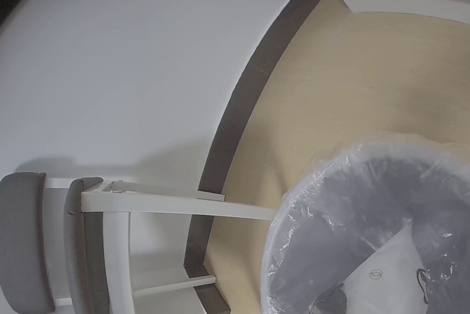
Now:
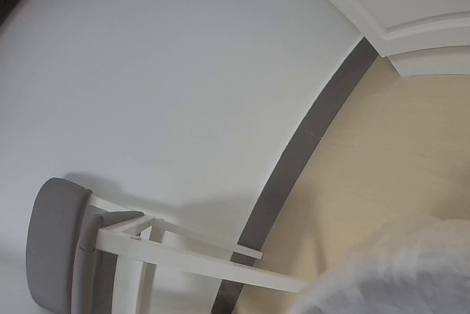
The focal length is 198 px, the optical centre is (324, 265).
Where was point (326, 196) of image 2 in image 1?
[282, 130]
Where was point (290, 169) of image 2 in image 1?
[242, 107]
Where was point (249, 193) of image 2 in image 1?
[203, 137]
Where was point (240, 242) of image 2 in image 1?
[201, 188]
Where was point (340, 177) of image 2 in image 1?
[294, 111]
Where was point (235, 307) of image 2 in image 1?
[206, 255]
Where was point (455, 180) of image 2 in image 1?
[401, 108]
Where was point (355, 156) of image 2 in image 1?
[308, 89]
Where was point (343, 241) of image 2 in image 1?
[302, 170]
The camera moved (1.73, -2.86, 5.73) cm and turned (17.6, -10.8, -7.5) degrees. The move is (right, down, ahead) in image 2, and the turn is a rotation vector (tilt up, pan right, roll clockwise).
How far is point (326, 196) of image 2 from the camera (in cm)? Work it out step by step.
Same point in image 1: (282, 130)
Lens distortion: too large to triangulate
Depth ≈ 52.6 cm
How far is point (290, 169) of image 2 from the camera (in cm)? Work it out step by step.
Same point in image 1: (242, 107)
Lens distortion: too large to triangulate
Depth ≈ 64.4 cm
